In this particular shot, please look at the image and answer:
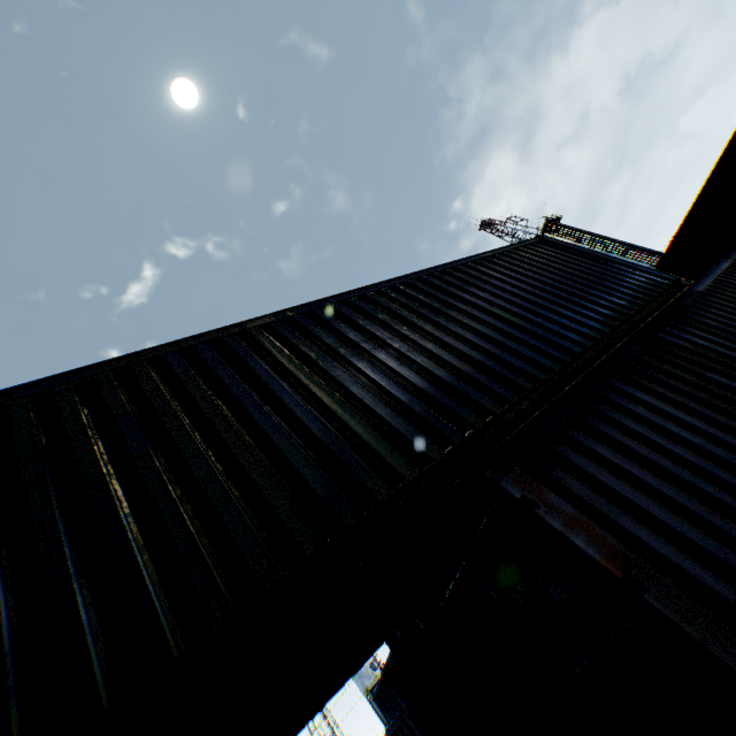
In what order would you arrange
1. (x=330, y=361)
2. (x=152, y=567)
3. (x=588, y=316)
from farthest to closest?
(x=588, y=316) > (x=330, y=361) > (x=152, y=567)

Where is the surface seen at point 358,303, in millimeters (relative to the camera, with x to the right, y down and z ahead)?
(-132, -879, 4977)

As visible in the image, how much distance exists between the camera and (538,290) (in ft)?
19.5

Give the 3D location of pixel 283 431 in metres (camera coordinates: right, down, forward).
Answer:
(-0.69, 0.52, 3.02)

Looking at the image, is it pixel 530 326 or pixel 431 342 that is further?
pixel 530 326

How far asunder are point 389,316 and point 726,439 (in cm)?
364

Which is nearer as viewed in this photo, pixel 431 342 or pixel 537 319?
pixel 431 342

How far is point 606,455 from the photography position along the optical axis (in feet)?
10.5

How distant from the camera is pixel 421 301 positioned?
521 cm

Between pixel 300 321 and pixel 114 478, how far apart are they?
8.21 feet

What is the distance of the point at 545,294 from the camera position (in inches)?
227

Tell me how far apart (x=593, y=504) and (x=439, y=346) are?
2177 mm

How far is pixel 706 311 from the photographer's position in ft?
19.6

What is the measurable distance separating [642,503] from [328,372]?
2.84 metres

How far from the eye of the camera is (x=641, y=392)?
3988 mm

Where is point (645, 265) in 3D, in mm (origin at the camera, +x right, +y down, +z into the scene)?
(33018, -12236, 43750)

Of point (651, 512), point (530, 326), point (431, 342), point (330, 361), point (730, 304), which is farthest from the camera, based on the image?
point (730, 304)

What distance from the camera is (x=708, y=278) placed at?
7203 mm

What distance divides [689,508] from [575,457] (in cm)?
83

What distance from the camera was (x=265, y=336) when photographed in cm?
412

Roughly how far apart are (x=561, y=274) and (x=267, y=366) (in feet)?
18.2

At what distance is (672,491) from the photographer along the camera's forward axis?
9.66 ft

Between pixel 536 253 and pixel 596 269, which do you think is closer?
pixel 596 269
